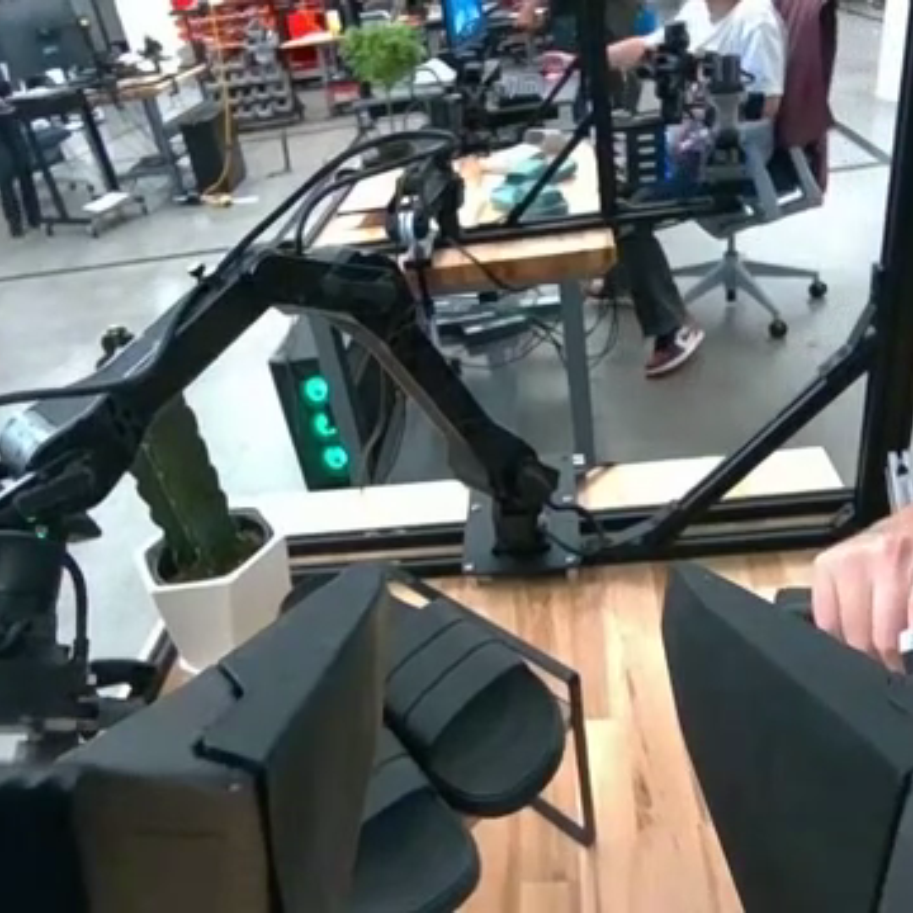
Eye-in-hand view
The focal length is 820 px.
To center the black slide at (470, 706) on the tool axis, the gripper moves 1cm to the left and 26cm down.
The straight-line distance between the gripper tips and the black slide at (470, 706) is 41cm.
